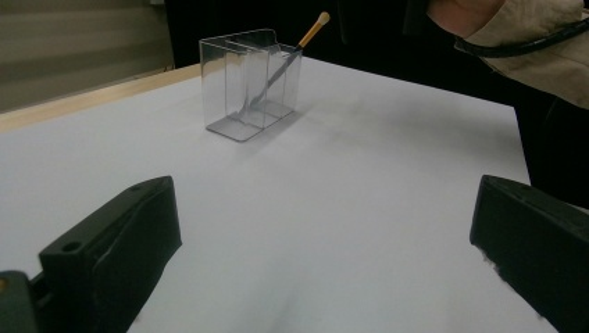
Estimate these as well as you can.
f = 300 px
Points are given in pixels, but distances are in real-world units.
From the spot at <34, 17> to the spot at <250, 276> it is 150.8 cm.
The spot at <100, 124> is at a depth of 34.4 cm.
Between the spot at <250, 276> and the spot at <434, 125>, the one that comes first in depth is the spot at <250, 276>.
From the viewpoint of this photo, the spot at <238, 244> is 22.2 cm away.
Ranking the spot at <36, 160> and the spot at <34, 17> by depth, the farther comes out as the spot at <34, 17>.
